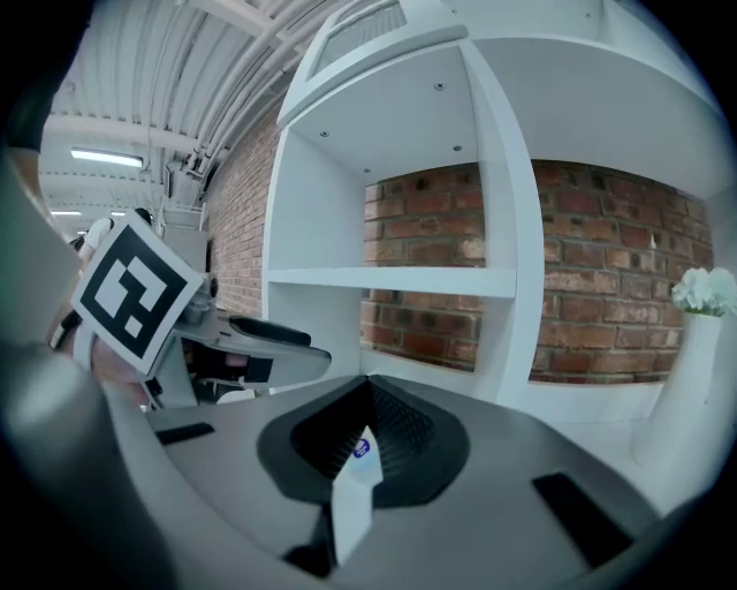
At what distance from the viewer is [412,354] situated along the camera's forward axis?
443 mm

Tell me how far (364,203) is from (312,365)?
37.3cm

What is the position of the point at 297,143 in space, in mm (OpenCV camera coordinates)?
(-116, -240, 221)

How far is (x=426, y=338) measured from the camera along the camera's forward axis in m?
0.423

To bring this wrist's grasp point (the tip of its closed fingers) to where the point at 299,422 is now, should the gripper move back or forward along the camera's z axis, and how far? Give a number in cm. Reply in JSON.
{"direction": "back", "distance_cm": 5.5}

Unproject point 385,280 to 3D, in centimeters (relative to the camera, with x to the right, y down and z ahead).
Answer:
(1.1, -0.7, 12.1)

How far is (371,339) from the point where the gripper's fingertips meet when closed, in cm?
41.3

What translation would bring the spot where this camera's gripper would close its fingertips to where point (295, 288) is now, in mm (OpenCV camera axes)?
(-106, -57, 147)

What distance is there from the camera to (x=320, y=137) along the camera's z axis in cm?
23.0

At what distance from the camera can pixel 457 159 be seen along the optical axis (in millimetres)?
265

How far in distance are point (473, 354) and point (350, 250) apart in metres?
0.372

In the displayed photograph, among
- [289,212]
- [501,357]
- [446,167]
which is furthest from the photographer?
[446,167]

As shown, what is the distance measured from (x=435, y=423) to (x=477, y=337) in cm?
39.0

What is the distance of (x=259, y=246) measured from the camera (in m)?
0.857

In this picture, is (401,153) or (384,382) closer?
(384,382)

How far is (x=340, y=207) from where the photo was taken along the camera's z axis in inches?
12.78

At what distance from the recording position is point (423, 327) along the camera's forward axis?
0.426 m

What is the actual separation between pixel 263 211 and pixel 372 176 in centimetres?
79.9

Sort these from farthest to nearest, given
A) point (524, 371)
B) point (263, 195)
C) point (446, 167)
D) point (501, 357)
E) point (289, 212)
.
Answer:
point (263, 195) > point (446, 167) > point (289, 212) > point (501, 357) > point (524, 371)

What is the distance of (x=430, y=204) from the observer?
399mm

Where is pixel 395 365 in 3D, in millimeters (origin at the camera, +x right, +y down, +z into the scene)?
(59, 169, 373)

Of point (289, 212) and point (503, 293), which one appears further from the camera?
point (289, 212)

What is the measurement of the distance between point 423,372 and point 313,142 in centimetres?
48.9

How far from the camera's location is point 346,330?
1.210ft

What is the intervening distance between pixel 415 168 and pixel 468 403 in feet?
1.316

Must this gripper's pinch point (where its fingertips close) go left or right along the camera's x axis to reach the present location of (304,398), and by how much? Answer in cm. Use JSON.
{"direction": "left", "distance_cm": 2.4}

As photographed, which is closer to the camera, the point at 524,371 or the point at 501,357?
the point at 524,371
